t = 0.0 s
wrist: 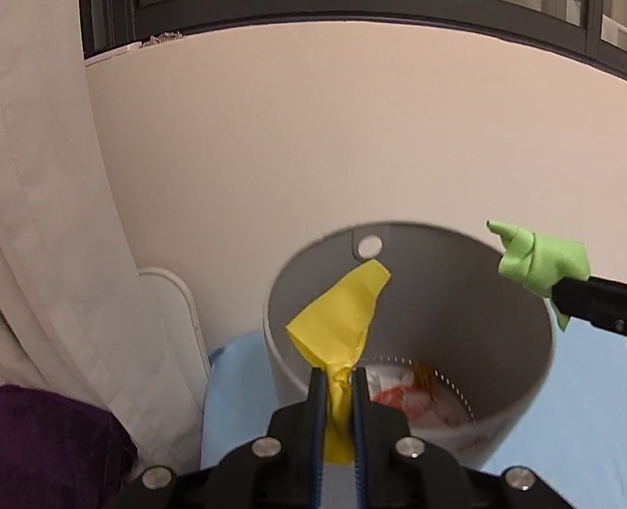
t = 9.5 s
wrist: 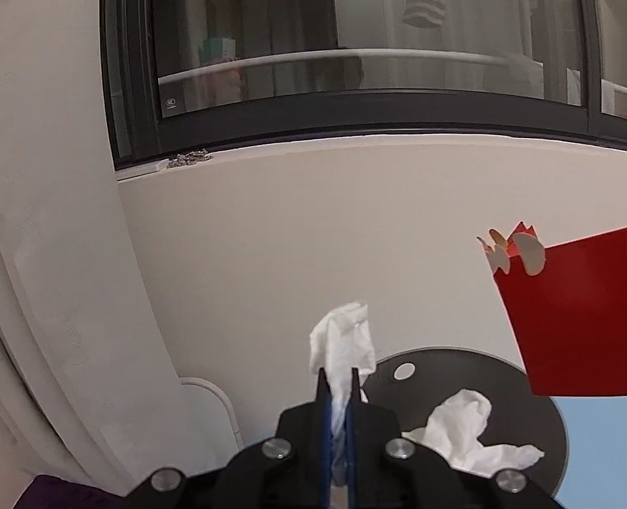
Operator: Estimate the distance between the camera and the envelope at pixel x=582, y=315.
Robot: 136 mm.
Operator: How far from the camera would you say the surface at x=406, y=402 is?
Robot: 355 mm.
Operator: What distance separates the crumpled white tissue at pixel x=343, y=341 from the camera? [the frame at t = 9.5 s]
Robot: 110 mm.
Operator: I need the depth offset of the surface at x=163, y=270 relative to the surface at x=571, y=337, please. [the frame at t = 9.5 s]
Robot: 309 mm.
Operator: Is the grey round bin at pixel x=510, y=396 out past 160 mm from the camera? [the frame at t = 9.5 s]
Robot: Yes.
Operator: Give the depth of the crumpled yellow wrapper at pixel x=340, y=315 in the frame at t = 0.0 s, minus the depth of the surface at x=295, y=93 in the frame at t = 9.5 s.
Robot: -349 mm.
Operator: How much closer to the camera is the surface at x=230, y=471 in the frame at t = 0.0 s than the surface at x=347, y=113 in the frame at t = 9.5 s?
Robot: 403 mm.
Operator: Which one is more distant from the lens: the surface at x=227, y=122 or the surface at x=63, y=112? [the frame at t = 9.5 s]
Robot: The surface at x=227, y=122.
